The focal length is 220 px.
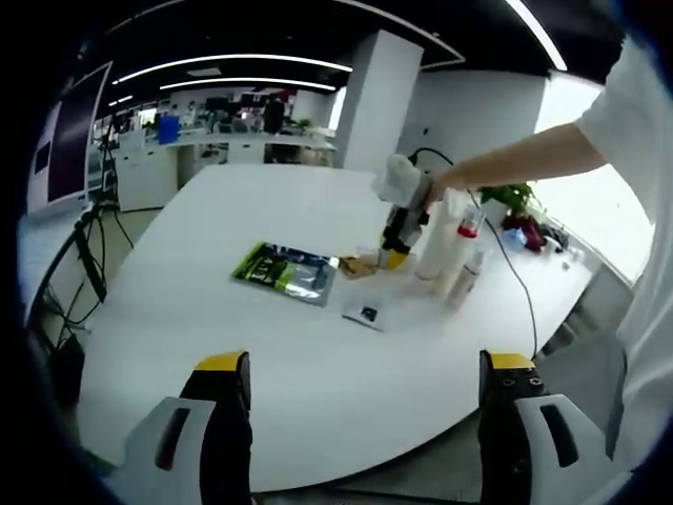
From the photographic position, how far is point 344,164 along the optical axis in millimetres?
2659

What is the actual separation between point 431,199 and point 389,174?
81 millimetres

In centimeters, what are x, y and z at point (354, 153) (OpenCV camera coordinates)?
(-3.7, -134.5, 260.8)

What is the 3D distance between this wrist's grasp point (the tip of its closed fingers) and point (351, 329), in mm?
165

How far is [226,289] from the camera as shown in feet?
0.929

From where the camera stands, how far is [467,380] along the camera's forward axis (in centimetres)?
24.0

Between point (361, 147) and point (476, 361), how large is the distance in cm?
280.4

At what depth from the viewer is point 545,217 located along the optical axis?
3.687 feet

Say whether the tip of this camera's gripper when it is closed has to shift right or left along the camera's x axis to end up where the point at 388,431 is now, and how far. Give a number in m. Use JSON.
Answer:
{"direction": "right", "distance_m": 0.034}

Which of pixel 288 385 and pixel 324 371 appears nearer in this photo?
pixel 288 385

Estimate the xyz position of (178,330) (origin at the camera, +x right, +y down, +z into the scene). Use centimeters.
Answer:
(-22.5, 9.0, 20.0)

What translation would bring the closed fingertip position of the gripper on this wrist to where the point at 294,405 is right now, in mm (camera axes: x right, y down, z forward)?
(-60, 95, 57)

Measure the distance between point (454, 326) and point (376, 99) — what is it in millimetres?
2811

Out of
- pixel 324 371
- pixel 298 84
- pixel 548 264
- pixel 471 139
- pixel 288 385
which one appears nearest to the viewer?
pixel 288 385

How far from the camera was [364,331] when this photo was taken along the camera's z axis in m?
0.286

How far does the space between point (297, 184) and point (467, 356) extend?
28.98 inches

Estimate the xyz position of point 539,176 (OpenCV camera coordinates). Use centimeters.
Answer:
(27.3, -12.4, 23.3)

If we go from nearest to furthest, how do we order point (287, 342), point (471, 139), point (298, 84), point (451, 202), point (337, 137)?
1. point (287, 342)
2. point (451, 202)
3. point (471, 139)
4. point (337, 137)
5. point (298, 84)

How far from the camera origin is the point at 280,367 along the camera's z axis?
0.213 meters

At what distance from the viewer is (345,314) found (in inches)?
11.98

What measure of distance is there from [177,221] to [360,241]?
1.468ft

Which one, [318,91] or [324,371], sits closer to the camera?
[324,371]

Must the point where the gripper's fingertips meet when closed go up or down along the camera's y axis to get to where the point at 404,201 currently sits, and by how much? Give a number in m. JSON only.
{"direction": "up", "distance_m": 0.137}

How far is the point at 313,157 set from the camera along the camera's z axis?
9.689 feet

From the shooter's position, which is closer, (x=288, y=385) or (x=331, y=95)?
(x=288, y=385)

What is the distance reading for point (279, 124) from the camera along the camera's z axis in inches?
122.66

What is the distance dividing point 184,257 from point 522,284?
81.2 cm
